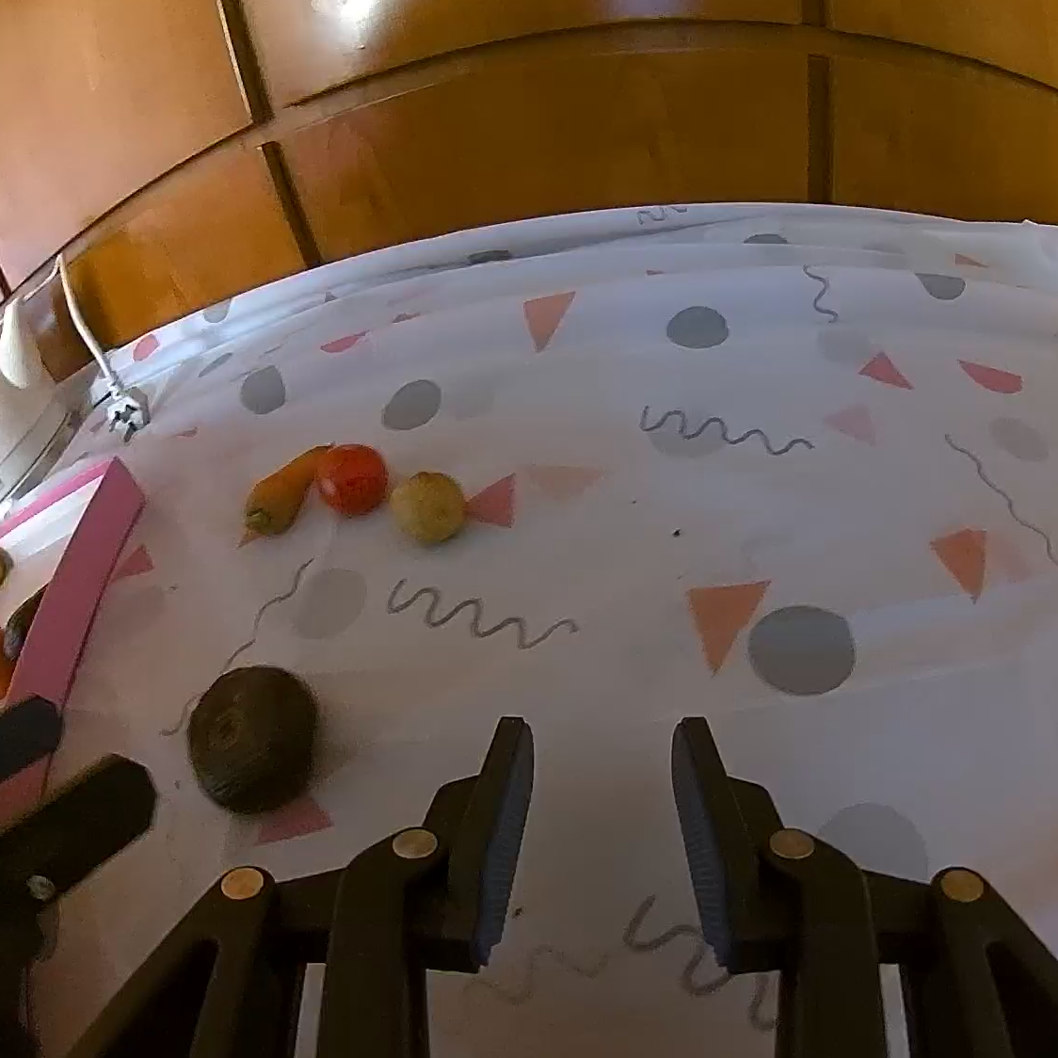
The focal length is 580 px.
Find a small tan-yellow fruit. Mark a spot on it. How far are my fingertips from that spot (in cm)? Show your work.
Where the fingertips would meet: pixel (605, 737), depth: about 12.9 cm
Small tan-yellow fruit: pixel (427, 505), depth: about 18.7 cm
Ahead = object depth - fingertip depth = 18.7 - 12.9 = 5.8 cm
Right of the fingertips: about -5.9 cm
Down from the fingertips: about -6.1 cm
Straight-line distance = sqrt(ahead^2 + right^2 + down^2) = sqrt(5.8^2 + (-5.9)^2 + (-6.1)^2) = 10.3 cm
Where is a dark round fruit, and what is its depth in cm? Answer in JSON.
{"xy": [255, 718], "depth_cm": 13.3}
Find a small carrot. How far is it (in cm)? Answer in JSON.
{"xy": [276, 497], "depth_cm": 20.7}
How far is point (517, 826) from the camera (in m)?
0.093
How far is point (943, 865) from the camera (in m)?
0.109
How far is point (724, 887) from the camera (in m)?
0.075
